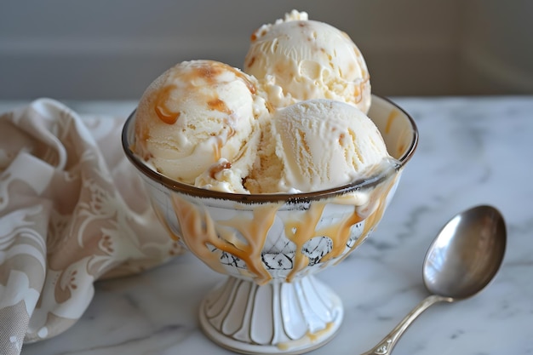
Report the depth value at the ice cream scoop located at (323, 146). 0.405 metres
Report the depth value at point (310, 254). 0.410 metres
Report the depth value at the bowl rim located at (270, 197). 0.381 metres
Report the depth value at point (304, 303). 0.456 metres
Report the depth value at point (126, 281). 0.495 metres
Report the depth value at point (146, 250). 0.494 metres
